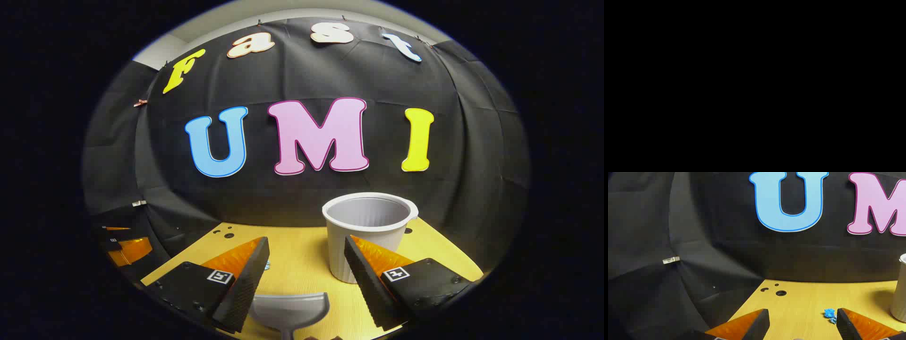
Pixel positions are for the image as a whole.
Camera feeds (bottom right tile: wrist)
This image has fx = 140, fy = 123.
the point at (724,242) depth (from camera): 76.8 cm
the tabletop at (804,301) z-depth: 58.0 cm
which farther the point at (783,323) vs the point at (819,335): The point at (783,323)
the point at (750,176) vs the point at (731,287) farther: The point at (731,287)
